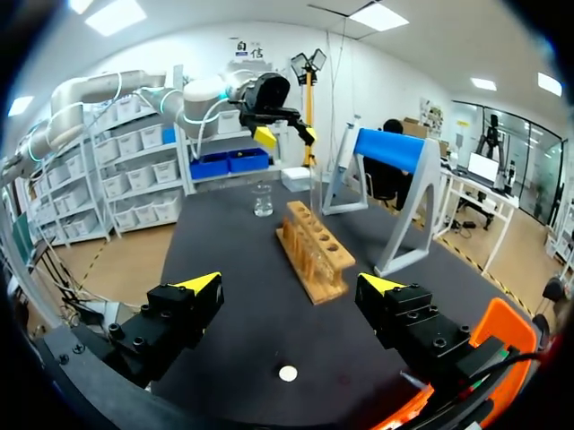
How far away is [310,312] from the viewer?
28.1 centimetres

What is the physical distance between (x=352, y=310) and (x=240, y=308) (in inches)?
7.56

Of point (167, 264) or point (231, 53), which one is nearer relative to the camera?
point (167, 264)

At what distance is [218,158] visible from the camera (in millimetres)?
2104

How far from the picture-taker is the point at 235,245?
1.492ft

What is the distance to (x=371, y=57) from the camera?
2295mm

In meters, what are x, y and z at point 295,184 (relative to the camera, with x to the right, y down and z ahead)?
(0.018, -0.097, 0.753)

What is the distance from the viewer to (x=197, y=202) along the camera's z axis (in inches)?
27.38

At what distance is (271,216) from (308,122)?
1.666 metres

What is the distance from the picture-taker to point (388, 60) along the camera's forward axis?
2.384 metres

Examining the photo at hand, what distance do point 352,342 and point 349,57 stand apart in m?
3.408

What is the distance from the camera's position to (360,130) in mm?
440

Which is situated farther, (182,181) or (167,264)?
(182,181)

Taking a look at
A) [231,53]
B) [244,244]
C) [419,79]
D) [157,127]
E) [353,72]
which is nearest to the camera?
[244,244]

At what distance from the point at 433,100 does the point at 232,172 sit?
491.1cm

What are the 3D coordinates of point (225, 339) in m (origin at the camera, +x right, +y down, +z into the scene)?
(-0.101, 0.202, 0.229)

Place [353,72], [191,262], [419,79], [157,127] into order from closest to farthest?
1. [191,262]
2. [157,127]
3. [353,72]
4. [419,79]

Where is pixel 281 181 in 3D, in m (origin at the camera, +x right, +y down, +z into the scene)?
(-0.046, -0.131, 0.883)

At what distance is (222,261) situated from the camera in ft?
1.311

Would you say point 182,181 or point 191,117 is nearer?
point 191,117

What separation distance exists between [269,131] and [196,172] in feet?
5.733

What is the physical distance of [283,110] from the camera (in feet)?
1.153

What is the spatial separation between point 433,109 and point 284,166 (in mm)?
4198
